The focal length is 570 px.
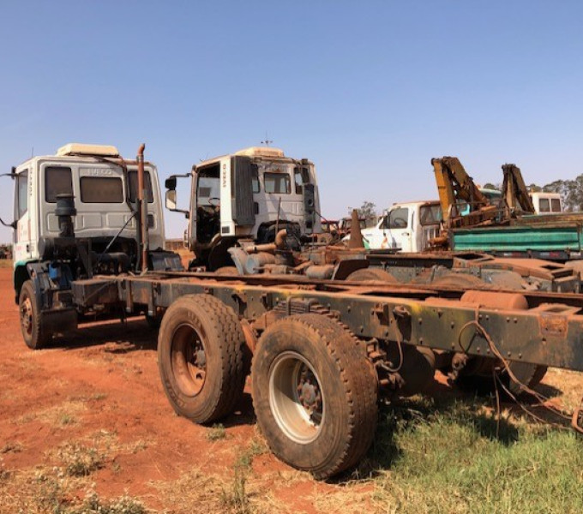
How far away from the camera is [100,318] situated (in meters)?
8.61

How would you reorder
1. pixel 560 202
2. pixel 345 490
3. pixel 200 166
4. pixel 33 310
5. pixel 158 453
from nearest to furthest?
pixel 345 490
pixel 158 453
pixel 33 310
pixel 200 166
pixel 560 202

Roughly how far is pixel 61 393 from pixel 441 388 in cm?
371

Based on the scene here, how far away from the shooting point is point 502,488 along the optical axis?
9.73 ft

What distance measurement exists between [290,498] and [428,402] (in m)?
1.81

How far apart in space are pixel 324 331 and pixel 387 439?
0.93 metres

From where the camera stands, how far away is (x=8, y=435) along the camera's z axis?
174 inches

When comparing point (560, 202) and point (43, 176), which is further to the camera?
point (560, 202)

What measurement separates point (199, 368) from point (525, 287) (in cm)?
356

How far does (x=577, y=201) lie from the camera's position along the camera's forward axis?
1976 inches

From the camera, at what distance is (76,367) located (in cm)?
687

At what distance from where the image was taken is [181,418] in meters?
4.78

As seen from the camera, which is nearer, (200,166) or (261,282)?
(261,282)

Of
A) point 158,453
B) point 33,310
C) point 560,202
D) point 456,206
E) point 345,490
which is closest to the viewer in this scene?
point 345,490

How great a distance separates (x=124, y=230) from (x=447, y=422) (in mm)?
6479

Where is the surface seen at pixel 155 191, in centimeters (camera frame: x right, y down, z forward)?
(-220, -106, 920)

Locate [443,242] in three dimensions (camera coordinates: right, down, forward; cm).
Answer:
(337, -31, 1258)

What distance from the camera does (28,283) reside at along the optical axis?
8430mm

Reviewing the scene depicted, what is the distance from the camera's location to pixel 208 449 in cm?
409

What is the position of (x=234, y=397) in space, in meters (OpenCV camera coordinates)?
(-0.44, 1.09, 4.43)

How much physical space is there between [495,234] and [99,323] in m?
7.45

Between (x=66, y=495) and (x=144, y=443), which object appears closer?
(x=66, y=495)

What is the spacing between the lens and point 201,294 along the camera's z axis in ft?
16.2
